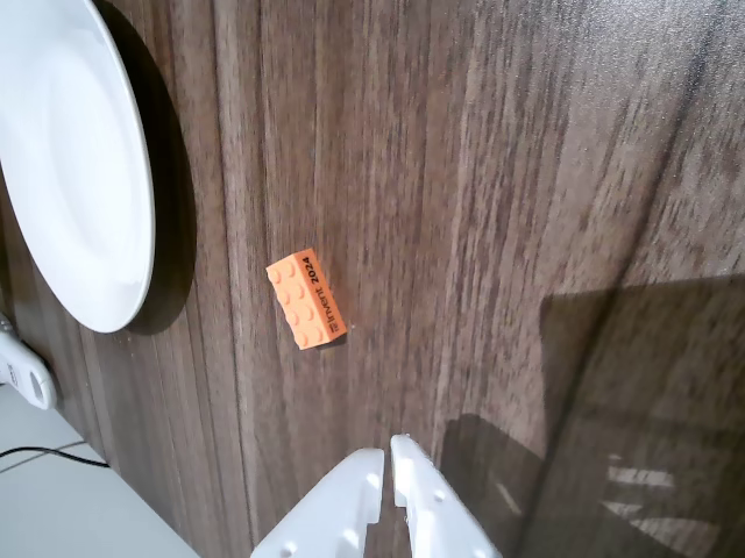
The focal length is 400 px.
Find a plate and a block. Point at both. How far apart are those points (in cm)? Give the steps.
Plate: pixel (73, 151), depth ≈ 24.4 cm
Block: pixel (296, 276), depth ≈ 15.2 cm
Difference across the image ≈ 16.5 cm
Depth difference = 24.4 - 15.2 = 9.2 cm
Total distance = √(difference across the image² + depth difference²) = √(16.5² + 9.2²) = 18.9 cm
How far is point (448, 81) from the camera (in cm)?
11.1
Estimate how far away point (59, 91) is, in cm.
23.1
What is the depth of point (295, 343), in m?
0.180
